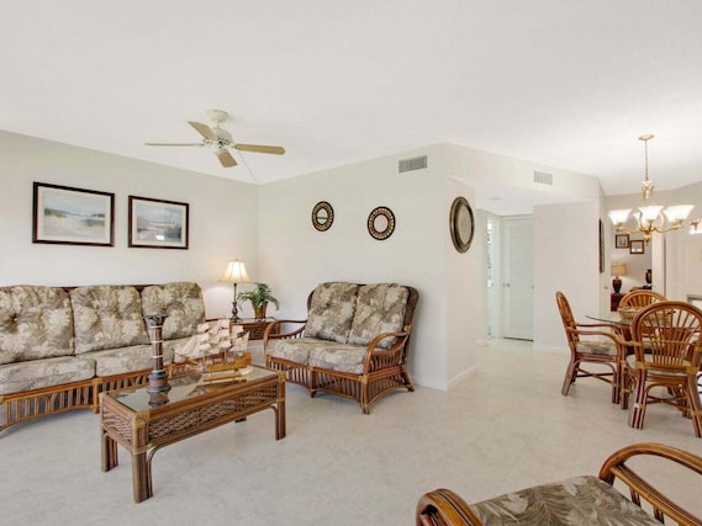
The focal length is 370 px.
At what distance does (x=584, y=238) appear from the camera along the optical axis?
5.05 m

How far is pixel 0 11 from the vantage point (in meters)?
1.94

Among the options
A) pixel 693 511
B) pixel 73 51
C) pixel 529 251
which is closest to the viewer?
pixel 693 511

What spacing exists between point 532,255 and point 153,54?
5.63 m

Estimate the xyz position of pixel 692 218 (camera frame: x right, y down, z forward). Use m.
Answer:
(5.23, -0.68, 5.51)

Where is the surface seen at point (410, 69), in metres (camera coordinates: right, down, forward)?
(0.39, -1.26, 2.41)

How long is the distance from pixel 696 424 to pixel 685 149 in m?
2.94

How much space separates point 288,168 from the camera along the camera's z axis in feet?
15.6

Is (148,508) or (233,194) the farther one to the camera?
(233,194)

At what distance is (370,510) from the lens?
1899mm

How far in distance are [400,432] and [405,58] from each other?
2.57 meters

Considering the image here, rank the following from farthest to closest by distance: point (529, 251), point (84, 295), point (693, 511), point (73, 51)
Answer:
point (529, 251) → point (84, 295) → point (73, 51) → point (693, 511)

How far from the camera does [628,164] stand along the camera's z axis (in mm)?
4456

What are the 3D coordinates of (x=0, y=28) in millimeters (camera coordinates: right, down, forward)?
(-1877, -1258, 2083)

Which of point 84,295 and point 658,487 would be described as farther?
point 84,295

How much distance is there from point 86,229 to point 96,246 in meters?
0.20

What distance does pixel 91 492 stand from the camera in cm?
211

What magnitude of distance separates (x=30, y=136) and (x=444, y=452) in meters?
4.60

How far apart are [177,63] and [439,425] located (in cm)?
313

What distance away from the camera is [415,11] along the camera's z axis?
187cm

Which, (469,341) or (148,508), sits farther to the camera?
(469,341)

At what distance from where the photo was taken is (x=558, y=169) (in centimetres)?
465

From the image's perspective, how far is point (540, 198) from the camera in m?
4.86
